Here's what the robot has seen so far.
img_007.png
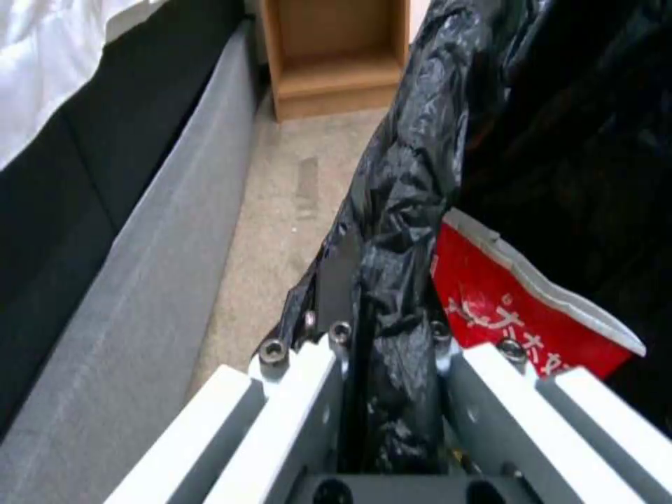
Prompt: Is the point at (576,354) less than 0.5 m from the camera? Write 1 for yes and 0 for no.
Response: 1

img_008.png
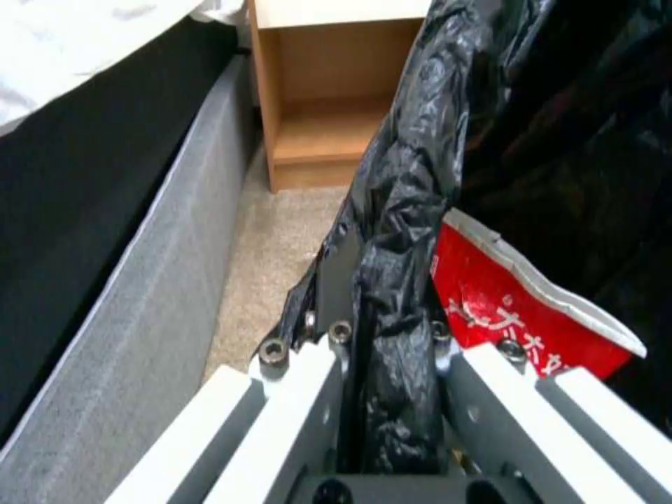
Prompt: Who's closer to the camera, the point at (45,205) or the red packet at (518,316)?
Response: red packet at (518,316)

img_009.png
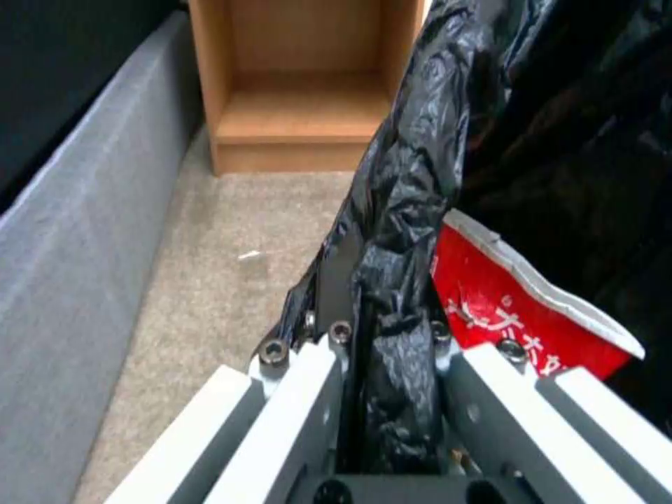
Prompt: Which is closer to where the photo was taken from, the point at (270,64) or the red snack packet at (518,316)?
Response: red snack packet at (518,316)

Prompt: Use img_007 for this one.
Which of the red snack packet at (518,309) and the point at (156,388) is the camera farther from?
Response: point at (156,388)

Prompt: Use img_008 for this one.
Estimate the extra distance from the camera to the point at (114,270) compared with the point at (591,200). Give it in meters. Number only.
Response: 0.158

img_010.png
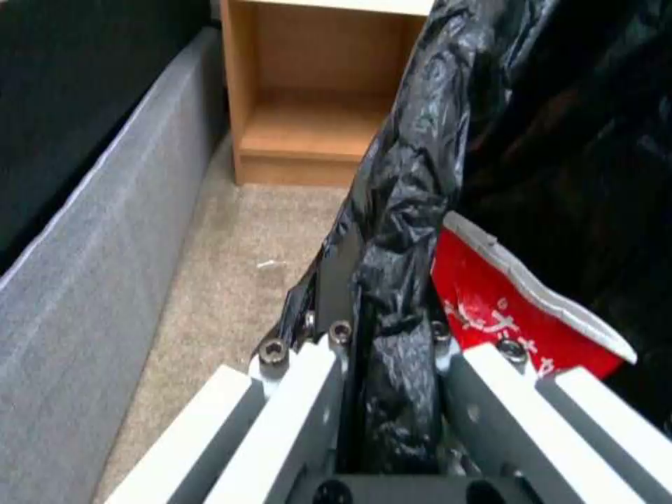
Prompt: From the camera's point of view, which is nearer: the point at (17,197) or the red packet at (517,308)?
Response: red packet at (517,308)

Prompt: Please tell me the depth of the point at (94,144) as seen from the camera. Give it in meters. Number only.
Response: 0.399

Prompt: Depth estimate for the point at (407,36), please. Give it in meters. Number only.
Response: 0.840

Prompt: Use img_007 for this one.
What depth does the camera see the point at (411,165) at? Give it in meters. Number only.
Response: 0.106

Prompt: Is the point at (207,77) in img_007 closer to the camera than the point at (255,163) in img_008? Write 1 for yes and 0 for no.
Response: 1

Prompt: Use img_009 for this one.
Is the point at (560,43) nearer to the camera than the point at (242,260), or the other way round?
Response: point at (560,43)

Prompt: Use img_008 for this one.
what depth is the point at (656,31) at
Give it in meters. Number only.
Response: 0.161

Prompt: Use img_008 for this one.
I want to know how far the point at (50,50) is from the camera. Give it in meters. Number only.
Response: 0.210

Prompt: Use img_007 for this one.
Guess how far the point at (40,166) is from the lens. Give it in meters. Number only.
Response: 0.289

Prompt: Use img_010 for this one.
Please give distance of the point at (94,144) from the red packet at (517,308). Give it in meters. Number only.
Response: 0.457

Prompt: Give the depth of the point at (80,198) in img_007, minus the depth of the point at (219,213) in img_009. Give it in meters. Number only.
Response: -0.287

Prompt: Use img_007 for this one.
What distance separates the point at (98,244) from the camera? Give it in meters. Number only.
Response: 0.356

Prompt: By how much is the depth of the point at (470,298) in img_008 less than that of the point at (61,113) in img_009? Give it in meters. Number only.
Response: 0.140

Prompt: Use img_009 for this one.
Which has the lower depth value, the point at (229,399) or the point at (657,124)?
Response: point at (229,399)

